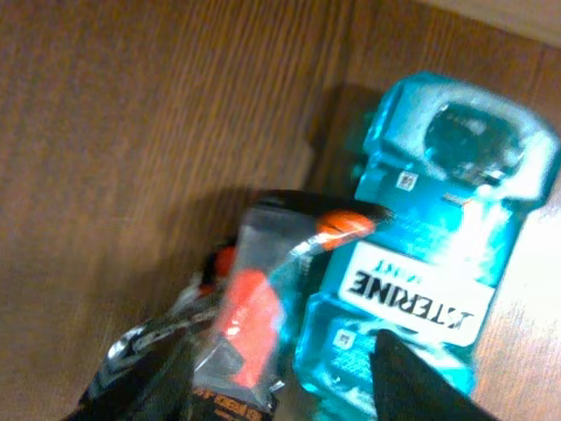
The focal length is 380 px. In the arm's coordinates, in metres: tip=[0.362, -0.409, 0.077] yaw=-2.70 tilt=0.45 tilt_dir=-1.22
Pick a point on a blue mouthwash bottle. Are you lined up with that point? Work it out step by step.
Blue mouthwash bottle: at (437, 222)
Where the gripper would land: (276, 316)
Error right in the picture ≈ 0.061 m
Error up in the picture ≈ 0.031 m
Picture right, in the arm's axes = (cos(yaw), sin(yaw)) = (cos(-2.70), sin(-2.70)) = (-0.904, -0.427)
Picture up, in the arm's axes = (-sin(yaw), cos(yaw)) = (0.427, -0.904)
Move = error right × picture right + error up × picture up = 0.061 × (-0.904, -0.427) + 0.031 × (0.427, -0.904) = (-0.042, -0.054) m
New position = tip + move = (0.362, -0.409) + (-0.042, -0.054) = (0.320, -0.463) m
Distance to move = √((-0.042)² + (-0.054)²) = 0.068 m
Lined up (within 0.02 m)? 0.068 ≥ 0.02, so no
